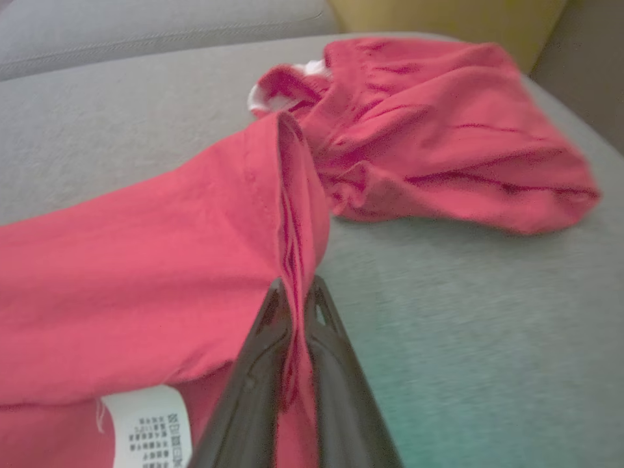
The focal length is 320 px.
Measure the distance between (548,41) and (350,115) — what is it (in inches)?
22.46

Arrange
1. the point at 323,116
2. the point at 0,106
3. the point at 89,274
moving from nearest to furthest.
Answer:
the point at 89,274 → the point at 323,116 → the point at 0,106

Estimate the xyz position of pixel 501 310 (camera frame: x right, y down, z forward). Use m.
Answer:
(0.085, 0.034, 0.145)

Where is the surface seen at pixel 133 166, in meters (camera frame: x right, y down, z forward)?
(-0.105, -0.040, 0.185)

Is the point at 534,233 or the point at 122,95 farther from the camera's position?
the point at 122,95

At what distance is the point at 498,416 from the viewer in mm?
119

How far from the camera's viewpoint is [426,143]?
0.537ft

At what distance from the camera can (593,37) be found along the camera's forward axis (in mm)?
481

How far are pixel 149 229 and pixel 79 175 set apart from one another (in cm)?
7.9

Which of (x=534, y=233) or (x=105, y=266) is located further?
(x=534, y=233)

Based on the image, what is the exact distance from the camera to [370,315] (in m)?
0.14

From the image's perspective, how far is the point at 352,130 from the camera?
6.43 inches

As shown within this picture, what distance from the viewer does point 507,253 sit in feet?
0.54

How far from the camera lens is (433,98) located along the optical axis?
0.531 feet

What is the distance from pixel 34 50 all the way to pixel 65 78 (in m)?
0.24

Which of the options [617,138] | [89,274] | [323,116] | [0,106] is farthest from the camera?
[617,138]

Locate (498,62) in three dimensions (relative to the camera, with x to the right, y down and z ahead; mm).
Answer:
(121, -112, 220)

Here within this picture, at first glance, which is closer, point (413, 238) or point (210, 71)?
point (413, 238)

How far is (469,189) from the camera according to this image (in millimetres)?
168

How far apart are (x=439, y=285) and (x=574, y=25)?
1.910 ft

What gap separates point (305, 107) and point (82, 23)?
0.42 metres

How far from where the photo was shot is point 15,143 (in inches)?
7.72

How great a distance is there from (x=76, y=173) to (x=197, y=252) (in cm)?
11.1
